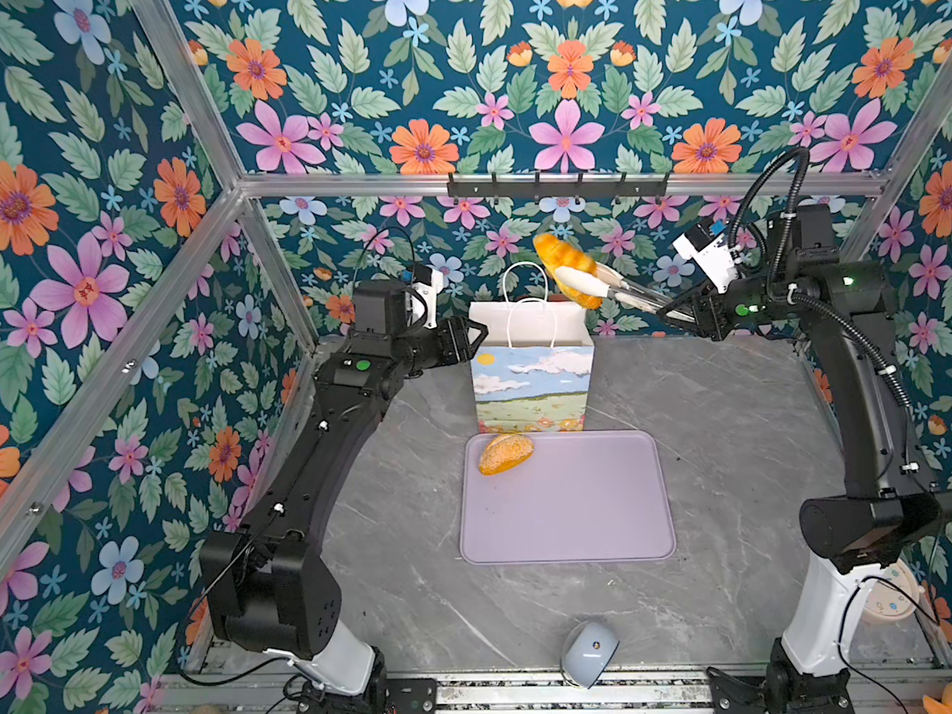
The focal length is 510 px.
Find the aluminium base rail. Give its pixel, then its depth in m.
(922, 703), 0.716 m
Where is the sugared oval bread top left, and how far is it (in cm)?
(501, 454), 97.8 cm
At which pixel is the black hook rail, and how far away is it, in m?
(537, 189), 0.939 m
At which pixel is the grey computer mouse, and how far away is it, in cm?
(587, 648), 72.7 cm
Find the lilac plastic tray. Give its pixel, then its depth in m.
(570, 500), 0.986 m
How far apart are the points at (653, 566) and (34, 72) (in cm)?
107.7
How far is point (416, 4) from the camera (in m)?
0.738
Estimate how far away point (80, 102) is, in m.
0.649
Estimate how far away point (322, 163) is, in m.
0.933
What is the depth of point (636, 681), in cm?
79.1
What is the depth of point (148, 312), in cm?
73.0
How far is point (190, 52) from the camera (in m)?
0.794
